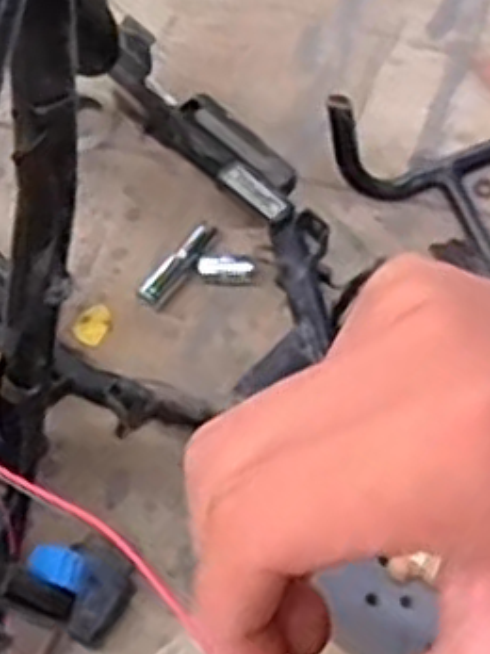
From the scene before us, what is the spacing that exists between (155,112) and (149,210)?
78mm

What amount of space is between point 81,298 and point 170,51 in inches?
9.43

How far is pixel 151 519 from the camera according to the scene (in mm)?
760

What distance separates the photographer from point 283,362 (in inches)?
29.98

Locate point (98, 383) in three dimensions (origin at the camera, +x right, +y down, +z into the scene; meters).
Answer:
(-0.099, 0.038, 0.756)

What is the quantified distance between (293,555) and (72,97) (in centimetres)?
36.1

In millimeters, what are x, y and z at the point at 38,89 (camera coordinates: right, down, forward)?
(-96, -110, 509)

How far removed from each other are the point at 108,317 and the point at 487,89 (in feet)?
1.153

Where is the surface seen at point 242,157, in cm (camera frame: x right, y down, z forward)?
(-0.2, -12.6, 82.5)

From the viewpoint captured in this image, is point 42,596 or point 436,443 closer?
point 436,443

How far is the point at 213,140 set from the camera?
0.826 meters

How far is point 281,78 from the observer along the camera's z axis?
35.84 inches

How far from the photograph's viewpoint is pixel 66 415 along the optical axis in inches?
31.25

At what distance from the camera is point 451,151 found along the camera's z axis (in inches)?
34.68

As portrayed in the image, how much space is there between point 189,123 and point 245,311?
0.479 ft

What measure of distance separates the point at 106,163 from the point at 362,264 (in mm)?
219

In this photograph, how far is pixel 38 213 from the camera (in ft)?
1.854

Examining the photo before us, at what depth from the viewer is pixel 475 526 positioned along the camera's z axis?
191mm

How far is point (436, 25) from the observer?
3.036 feet
